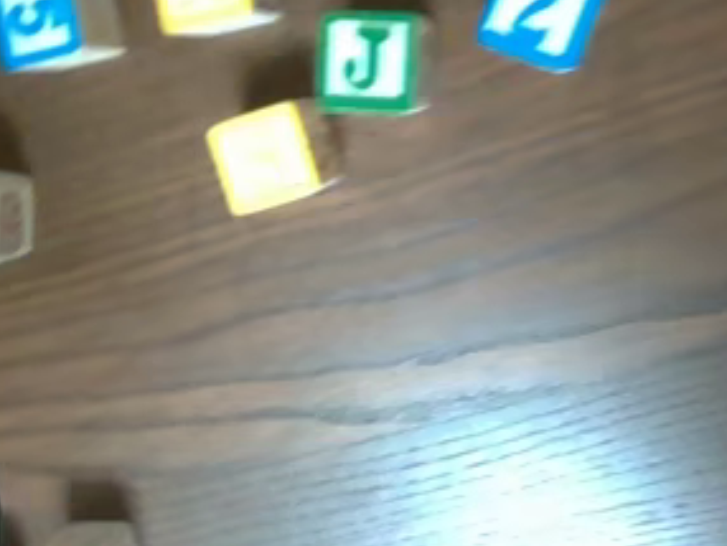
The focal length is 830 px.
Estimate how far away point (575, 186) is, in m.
0.27
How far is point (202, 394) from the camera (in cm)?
31.1
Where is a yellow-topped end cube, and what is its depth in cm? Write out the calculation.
Location: (270, 171)
Endpoints: (218, 175), (312, 143)
Size in pixels = sqrt((312 - 218)^2 + (175 - 143)^2) = 99 px
Physical size: about 3.3 cm
Distance = focal length * physical size / size in pixels = 830 * 3.3 / 99 = 27.7 cm
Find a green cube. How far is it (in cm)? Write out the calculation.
Location: (372, 39)
Endpoints: (318, 61), (420, 64)
Size in pixels = sqrt((420 - 318)^2 + (64 - 61)^2) = 102 px
Physical size: about 3.1 cm
Distance = focal length * physical size / size in pixels = 830 * 3.1 / 102 = 25.2 cm
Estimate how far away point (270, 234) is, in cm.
29.7
